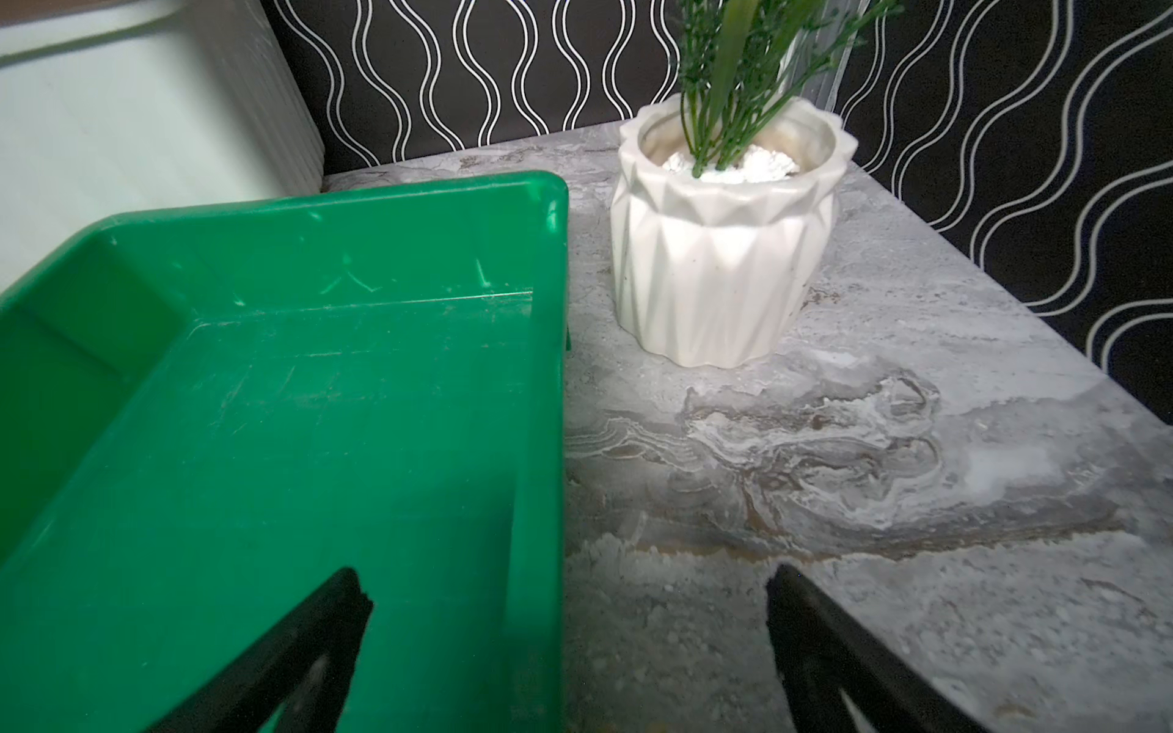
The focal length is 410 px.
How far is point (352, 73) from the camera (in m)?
0.34
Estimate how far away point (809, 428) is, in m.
0.17
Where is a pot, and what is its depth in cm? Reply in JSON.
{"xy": [715, 248], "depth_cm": 14.7}
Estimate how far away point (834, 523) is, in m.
0.15
